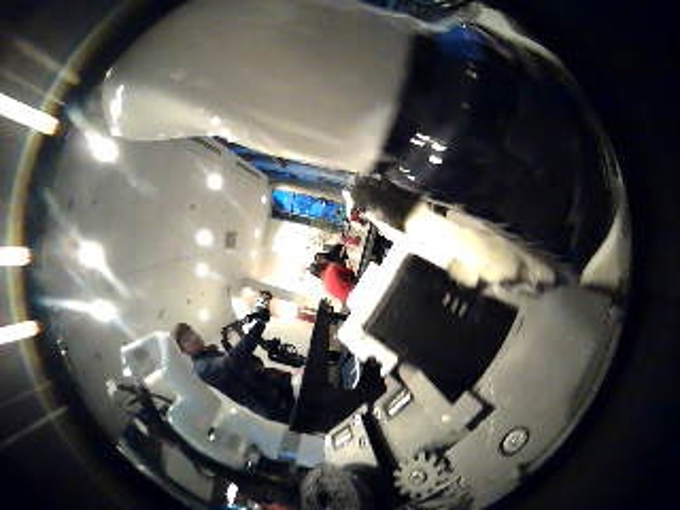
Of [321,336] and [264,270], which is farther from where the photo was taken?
[264,270]

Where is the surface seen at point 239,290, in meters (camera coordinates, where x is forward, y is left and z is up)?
(5.059, 3.586, -1.401)

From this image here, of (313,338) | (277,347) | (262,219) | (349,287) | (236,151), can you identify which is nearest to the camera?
(313,338)

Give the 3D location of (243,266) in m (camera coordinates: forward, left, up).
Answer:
(5.217, 3.455, -0.569)

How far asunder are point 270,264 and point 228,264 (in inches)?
74.81

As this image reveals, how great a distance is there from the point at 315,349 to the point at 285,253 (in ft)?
19.396

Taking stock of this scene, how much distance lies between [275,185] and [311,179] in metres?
1.462

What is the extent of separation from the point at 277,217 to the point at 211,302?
13.663 feet

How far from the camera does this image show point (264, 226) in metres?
6.199

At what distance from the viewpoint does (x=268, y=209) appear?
6.320 metres

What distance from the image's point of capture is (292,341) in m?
5.194

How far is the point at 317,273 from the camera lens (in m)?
2.048

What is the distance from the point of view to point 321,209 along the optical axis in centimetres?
642.9

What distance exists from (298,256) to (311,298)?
1.724 m

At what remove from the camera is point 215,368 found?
1.961 feet

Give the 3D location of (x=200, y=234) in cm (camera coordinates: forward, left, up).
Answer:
(318.9, 345.6, 40.0)

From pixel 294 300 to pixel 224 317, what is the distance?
2.577 meters

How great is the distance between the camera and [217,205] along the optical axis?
3.583m

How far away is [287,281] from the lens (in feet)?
19.807

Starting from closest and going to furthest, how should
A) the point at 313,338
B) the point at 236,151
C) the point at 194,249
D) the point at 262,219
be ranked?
the point at 313,338
the point at 194,249
the point at 236,151
the point at 262,219

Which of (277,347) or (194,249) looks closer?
(277,347)

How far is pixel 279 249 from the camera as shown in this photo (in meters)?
6.269
